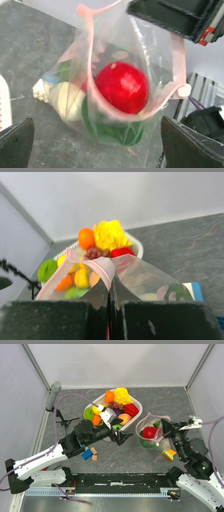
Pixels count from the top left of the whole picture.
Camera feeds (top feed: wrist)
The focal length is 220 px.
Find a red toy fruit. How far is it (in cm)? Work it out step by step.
Position in the image: (122, 87)
Edges: (102, 69), (146, 103)
Size in the image = sqrt((146 - 102)**2 + (103 - 69)**2) = 56 px
Real size ~ 6.7 cm
Distance from the camera = focal length * real size / size in the image = 220 * 6.7 / 56 = 26.3 cm
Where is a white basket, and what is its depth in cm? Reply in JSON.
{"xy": [2, 87], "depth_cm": 38.7}
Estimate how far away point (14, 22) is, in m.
0.736
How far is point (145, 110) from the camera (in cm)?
26.1
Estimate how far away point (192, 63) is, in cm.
72.0
